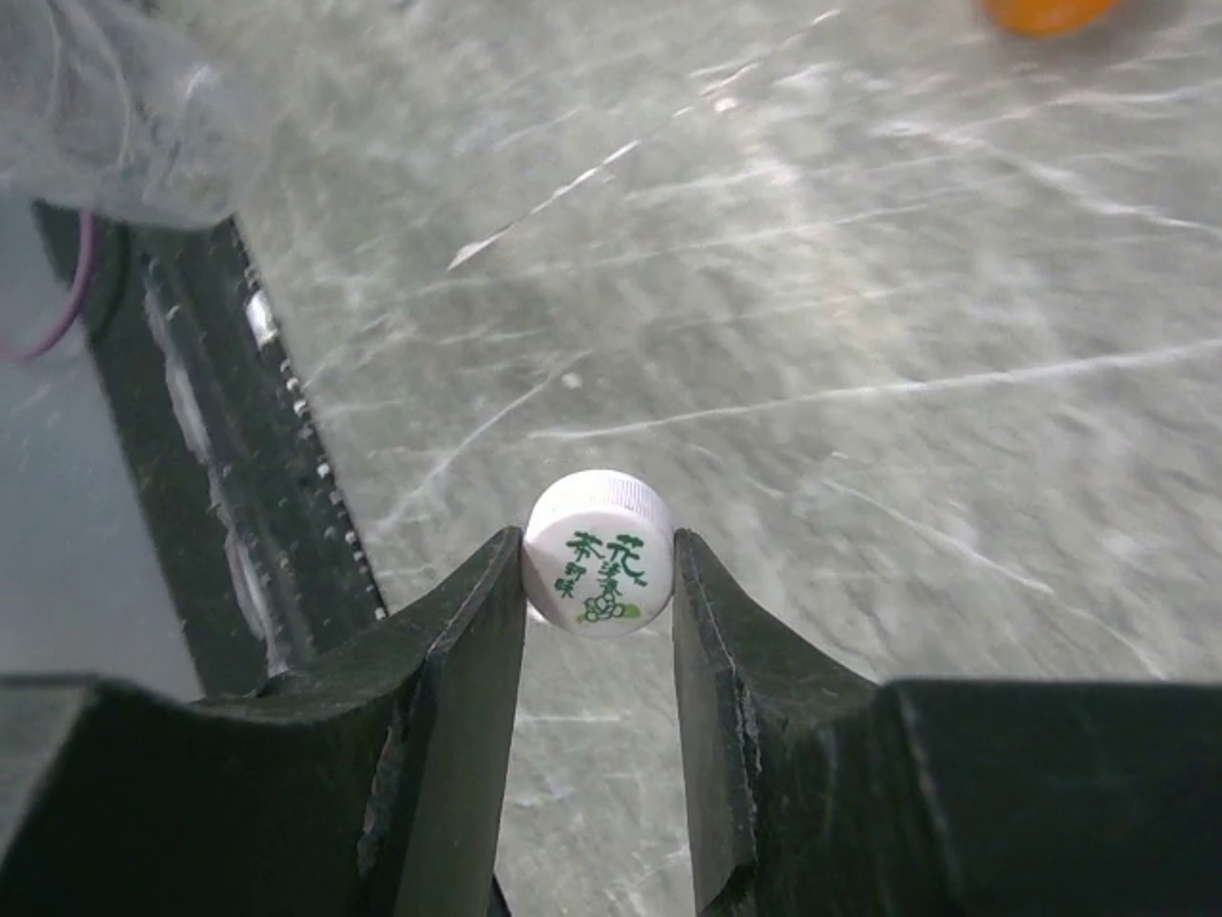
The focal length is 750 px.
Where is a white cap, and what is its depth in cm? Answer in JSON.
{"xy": [600, 530], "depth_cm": 13.7}
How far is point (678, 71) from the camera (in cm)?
34.6
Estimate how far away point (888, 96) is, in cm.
31.6
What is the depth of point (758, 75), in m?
0.33
